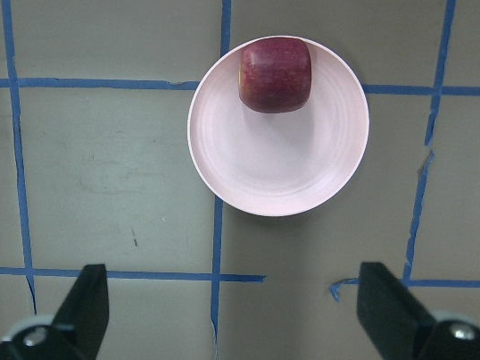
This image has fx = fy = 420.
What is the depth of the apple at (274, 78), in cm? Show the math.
Actual span ≈ 7.1 cm
Edge pixels: (274, 37), (274, 113)
Apparent span = 113 - 37 = 76 px
Distance from the camera = focal length * actual span / apparent span = 420 * 7.1 / 76 = 39.2 cm
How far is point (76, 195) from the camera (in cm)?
50.6
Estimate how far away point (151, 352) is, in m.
0.56
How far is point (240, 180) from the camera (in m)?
0.49
